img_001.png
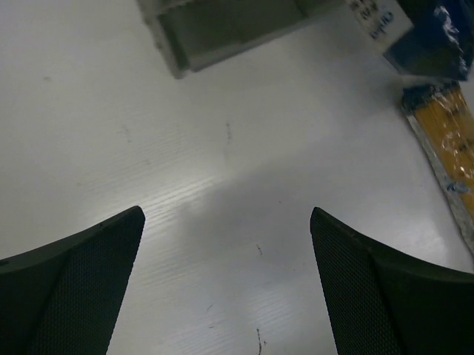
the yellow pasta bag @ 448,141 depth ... 30.2 cm
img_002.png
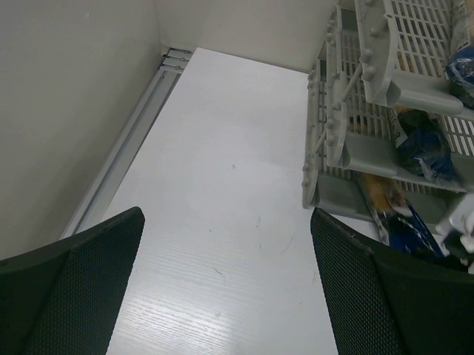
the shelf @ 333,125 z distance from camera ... 37.1 cm
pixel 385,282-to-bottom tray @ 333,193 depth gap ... 37.7 cm
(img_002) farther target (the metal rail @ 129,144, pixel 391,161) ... the metal rail @ 129,144
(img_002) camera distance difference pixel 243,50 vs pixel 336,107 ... 24.8 cm
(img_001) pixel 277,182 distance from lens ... 31.6 cm
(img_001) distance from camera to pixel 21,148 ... 29.8 cm
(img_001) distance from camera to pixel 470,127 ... 30.0 cm
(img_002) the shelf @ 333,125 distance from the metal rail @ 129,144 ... 32.9 cm
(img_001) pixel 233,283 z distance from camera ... 30.5 cm
